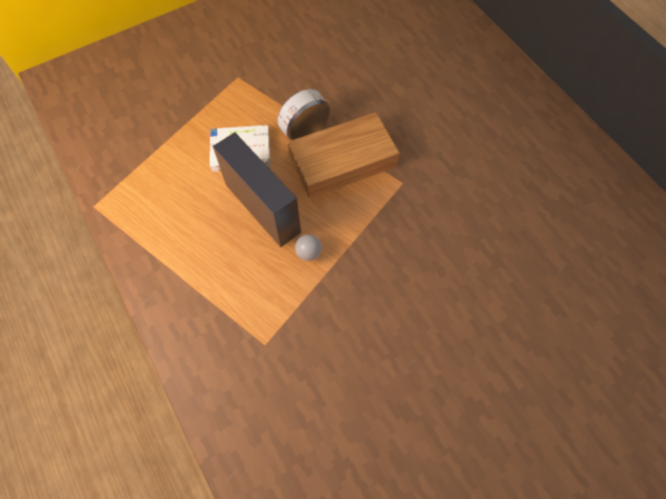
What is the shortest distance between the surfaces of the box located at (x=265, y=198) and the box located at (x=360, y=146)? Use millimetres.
47
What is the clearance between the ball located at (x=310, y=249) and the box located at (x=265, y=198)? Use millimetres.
15
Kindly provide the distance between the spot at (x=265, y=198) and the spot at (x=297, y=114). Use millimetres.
175
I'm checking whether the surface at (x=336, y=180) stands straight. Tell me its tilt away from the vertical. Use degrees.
1
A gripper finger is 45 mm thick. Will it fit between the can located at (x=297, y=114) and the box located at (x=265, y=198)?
yes
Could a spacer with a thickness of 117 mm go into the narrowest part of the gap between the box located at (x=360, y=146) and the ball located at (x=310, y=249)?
no
